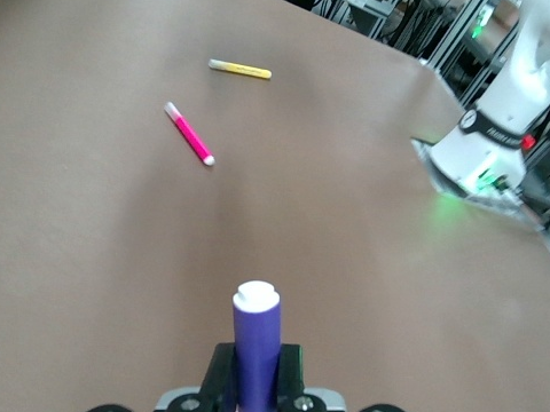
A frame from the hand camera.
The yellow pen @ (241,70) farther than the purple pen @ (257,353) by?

The camera's distance to the yellow pen @ (241,70) is greater than its distance to the purple pen @ (257,353) by 74.8 centimeters.

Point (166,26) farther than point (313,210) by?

The camera's distance to point (166,26) is greater than its distance to point (313,210) by 26.2 centimeters.

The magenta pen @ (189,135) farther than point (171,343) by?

The camera's distance to the magenta pen @ (189,135) is greater than its distance to point (171,343) by 23.5 centimeters.

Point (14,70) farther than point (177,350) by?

The camera's distance to point (14,70) is greater than its distance to point (177,350) by 20.5 centimeters.

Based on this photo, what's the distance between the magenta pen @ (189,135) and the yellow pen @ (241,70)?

The estimated distance from the yellow pen @ (241,70) to the magenta pen @ (189,135) is 29.1 centimeters.

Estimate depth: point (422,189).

The estimated depth of point (422,189) from the camera is 86.4 centimeters.

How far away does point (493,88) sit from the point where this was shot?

The scene depth at point (493,88) is 87.1 centimeters.

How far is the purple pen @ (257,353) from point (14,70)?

Measured point to point, the purple pen @ (257,353) and point (14,70) are 65.7 centimeters apart.

